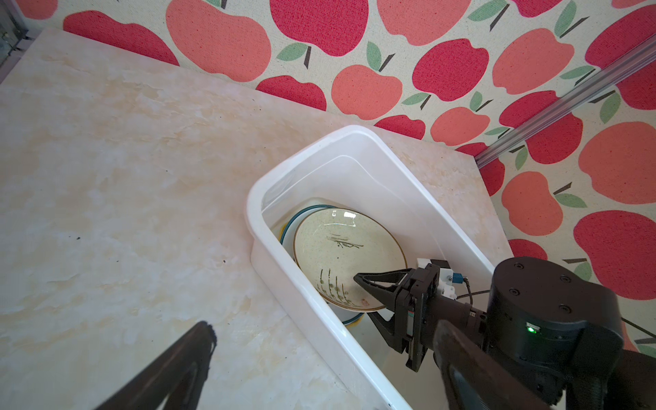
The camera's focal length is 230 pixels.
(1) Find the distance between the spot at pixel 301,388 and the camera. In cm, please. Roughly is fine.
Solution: about 33 cm
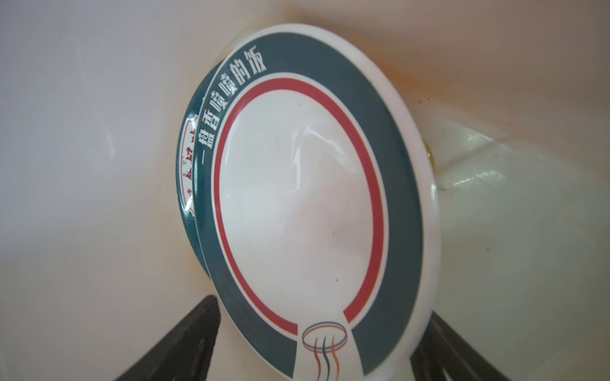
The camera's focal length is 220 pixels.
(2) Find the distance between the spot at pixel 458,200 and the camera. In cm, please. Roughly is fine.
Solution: about 12 cm
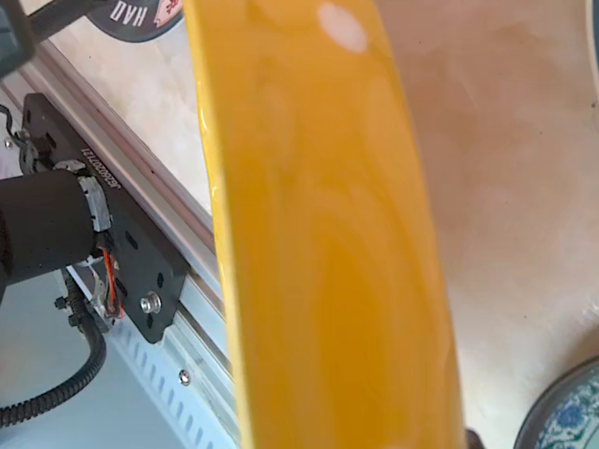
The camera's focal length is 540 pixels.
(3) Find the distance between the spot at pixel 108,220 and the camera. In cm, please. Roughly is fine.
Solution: about 39 cm
